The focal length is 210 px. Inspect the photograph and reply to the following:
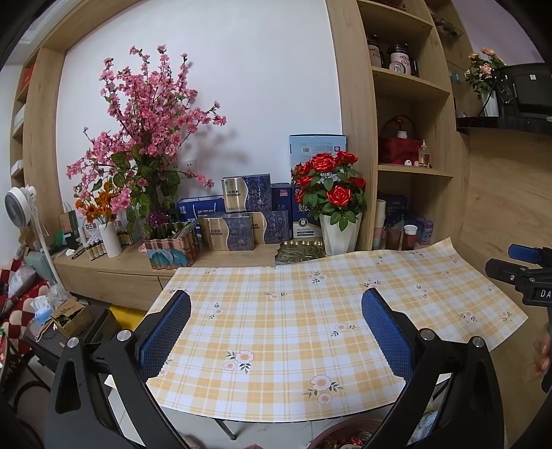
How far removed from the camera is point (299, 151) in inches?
36.97

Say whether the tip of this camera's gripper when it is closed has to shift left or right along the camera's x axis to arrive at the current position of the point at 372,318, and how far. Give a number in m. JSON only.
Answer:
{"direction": "right", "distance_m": 0.051}

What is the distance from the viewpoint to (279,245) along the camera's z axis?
979 mm

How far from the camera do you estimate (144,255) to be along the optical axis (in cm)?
97.2

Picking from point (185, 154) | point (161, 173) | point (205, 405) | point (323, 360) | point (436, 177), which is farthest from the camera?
point (185, 154)

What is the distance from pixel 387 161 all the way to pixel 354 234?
0.424 metres

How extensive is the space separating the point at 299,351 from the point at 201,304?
32.0cm

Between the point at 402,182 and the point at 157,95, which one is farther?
the point at 402,182

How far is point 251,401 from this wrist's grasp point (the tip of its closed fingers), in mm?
330

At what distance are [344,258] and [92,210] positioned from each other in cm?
126.5

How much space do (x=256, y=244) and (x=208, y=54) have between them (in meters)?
1.076

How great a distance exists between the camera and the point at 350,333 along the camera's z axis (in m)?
0.442

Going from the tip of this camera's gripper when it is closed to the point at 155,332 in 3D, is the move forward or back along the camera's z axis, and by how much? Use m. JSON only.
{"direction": "back", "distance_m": 0.061}

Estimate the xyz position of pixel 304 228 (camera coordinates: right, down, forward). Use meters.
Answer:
(0.150, -0.004, 1.047)

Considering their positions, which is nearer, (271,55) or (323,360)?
(323,360)

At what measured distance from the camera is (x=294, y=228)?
1048mm

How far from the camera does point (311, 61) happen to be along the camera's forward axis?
0.840 metres

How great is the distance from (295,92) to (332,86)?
0.201 metres

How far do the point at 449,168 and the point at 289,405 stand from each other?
103.2 cm

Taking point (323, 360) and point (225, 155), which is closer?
point (323, 360)

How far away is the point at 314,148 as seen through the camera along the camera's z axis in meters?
0.929

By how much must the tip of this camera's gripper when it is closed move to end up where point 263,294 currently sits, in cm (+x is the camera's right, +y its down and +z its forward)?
(-3.3, 15.9, 48.9)

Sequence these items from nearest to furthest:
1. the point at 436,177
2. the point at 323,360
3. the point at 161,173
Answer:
the point at 323,360 → the point at 436,177 → the point at 161,173

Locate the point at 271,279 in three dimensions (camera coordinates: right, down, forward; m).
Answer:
(-0.010, 0.164, 0.689)

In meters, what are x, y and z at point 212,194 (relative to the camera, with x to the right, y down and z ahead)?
(-0.338, -0.189, 1.112)

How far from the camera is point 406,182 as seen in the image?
1003 millimetres

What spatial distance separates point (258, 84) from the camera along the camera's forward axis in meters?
0.898
